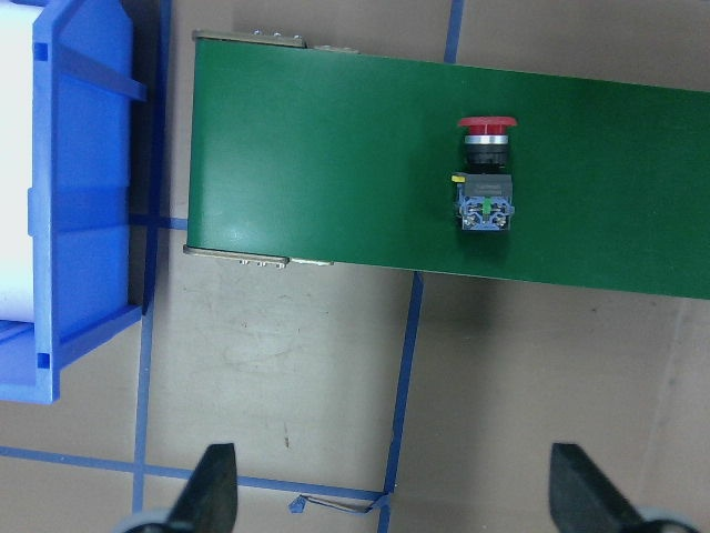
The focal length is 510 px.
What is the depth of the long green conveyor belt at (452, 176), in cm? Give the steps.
Actual span: about 14.8 cm
Edges: (443, 271), (463, 66)
Span in pixels = sqrt((463 - 443)^2 + (271 - 66)^2) = 206 px
Depth = focal length * actual span / span in pixels = 510 * 14.8 / 206 = 36.6 cm
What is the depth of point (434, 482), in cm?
49.1
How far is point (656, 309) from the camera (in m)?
0.46
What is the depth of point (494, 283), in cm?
46.0
